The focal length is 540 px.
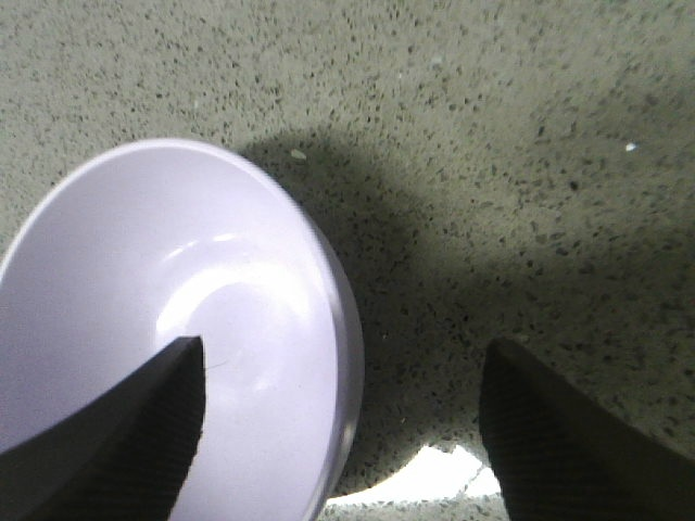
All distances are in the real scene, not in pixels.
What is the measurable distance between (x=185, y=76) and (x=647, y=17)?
0.572 ft

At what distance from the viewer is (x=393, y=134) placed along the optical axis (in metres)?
0.191

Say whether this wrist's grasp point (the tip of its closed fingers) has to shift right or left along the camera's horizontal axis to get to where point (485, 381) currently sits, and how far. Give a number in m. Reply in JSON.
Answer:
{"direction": "right", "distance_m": 0.032}

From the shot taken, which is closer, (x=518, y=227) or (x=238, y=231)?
(x=518, y=227)

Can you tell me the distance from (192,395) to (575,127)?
0.444ft

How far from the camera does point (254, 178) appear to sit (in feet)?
0.498

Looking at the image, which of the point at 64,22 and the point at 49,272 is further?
the point at 64,22

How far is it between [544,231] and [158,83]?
173 millimetres

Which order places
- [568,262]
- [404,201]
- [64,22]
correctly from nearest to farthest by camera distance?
[568,262]
[404,201]
[64,22]

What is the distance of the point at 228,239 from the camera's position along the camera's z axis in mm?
197

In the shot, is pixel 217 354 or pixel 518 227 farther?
pixel 217 354

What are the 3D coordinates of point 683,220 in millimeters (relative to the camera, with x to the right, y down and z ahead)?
(96, -6, 153)

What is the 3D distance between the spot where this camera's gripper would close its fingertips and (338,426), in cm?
1.8

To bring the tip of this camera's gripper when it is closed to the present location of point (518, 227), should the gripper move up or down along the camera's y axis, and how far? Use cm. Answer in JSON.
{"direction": "up", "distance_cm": 3.5}

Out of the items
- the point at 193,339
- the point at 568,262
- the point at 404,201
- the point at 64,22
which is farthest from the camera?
the point at 64,22

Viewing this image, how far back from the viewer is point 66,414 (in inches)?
7.42

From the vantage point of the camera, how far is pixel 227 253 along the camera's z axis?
0.199 metres

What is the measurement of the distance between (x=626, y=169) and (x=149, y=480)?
0.488ft

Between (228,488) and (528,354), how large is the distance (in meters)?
0.126

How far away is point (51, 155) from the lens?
25.8cm

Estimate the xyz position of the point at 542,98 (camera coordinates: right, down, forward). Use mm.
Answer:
(63, -46, 173)

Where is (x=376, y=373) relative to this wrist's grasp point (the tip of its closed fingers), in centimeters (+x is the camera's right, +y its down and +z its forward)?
(1.1, 1.4, 6.0)

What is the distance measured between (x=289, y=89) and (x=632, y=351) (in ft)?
0.488

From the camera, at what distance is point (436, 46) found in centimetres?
19.0

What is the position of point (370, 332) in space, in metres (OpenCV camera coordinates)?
(0.009, 0.031, 0.183)

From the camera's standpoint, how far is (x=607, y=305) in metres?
0.158

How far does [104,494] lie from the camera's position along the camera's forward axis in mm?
74
